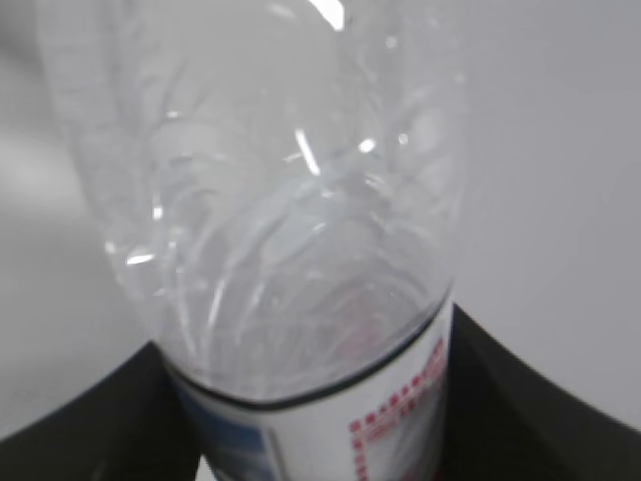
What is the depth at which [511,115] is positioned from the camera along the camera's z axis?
33.7 cm

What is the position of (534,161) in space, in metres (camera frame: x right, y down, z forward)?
(0.140, -0.040, 0.328)

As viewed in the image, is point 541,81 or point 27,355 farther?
point 541,81

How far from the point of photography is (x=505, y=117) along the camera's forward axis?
338 mm

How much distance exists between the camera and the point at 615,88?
0.311 meters

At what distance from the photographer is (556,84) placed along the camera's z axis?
0.326m

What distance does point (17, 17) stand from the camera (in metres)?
0.198

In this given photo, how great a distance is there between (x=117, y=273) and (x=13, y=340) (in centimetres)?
5.4

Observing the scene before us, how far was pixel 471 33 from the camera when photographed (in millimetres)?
354

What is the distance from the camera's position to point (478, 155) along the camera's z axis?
0.343m

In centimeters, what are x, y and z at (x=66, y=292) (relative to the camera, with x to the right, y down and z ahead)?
(-11.9, 3.2, 23.0)

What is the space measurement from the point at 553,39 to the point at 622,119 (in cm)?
7.0

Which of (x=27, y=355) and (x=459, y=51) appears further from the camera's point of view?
(x=459, y=51)

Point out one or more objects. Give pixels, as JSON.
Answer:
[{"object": "bottle", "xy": [290, 220]}]

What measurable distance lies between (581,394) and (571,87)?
7.62 inches

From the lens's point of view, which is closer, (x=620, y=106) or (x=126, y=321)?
(x=126, y=321)

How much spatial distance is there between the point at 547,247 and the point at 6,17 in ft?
1.024

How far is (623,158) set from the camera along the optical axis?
0.305m
